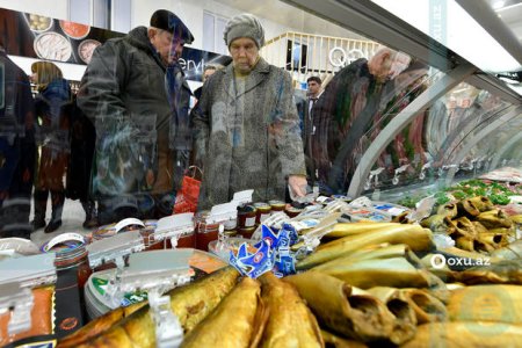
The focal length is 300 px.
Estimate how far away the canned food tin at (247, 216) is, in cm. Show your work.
Endpoints: (247, 203), (247, 228)
True size ≈ 9.1 cm
Apparent size = 228 - 203 = 25 px
Distance from the camera = focal length × true size / apparent size = 300 × 9.1 / 25 = 109.2 cm
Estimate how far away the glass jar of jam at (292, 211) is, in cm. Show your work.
Endpoints: (285, 206), (300, 212)
True size ≈ 7.2 cm
Apparent size = √((300 - 285)² + (212 - 206)²) = 16 px
Distance from the camera = focal length × true size / apparent size = 300 × 7.2 / 16 = 135.0 cm
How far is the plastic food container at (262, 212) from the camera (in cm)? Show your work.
Endpoints: (259, 201), (259, 222)
True size ≈ 8.3 cm
Apparent size = 222 - 201 = 21 px
Distance from the camera = focal length × true size / apparent size = 300 × 8.3 / 21 = 118.6 cm
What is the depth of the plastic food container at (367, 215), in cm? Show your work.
Endpoints: (343, 215), (390, 216)
True size ≈ 20.0 cm
Apparent size = √((390 - 343)² + (216 - 215)²) = 47 px
Distance from the camera = focal length × true size / apparent size = 300 × 20.0 / 47 = 127.7 cm
